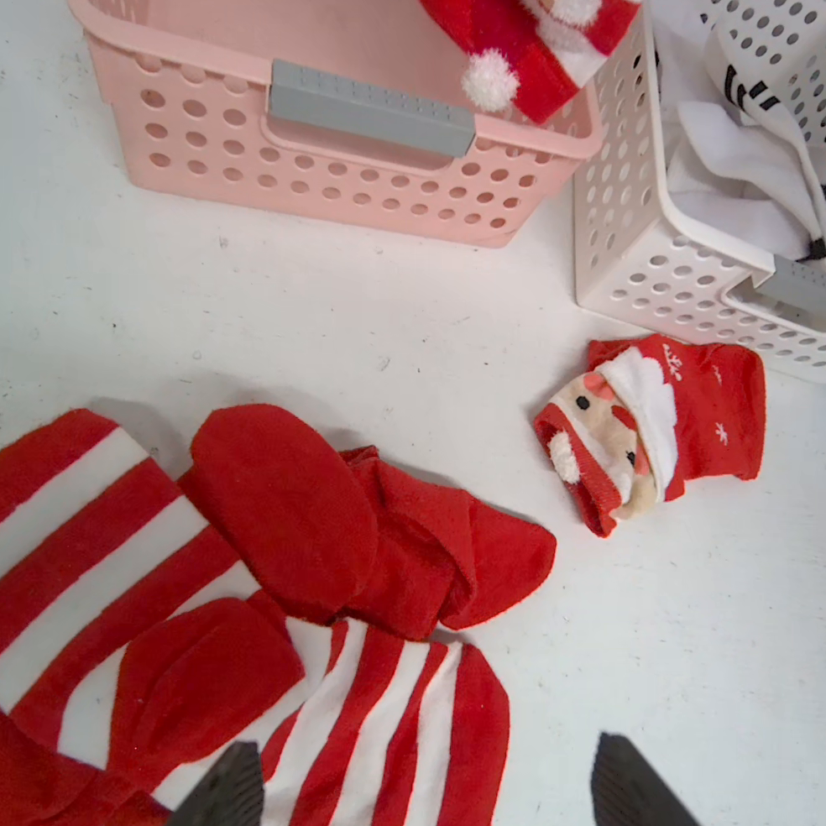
<question>Check the distance from my fingertips to the pink basket near (193, 19). Use a full sentence.</question>
<answer>The separation between the fingertips and the pink basket near (193, 19) measures 35.5cm.</answer>
<question>Lateral offset, tool tip to the white basket near (669, 274)? Use a full sentence.</question>
<answer>To be in line with the white basket near (669, 274), the fingertips should slide 12.1cm right.</answer>
<question>Figure out if the end effector must move up or down in its own image frame to point at the white basket near (669, 274). Use a full sentence.</question>
<answer>To be aimed dead at the white basket near (669, 274), I should move in my camera view up.</answer>
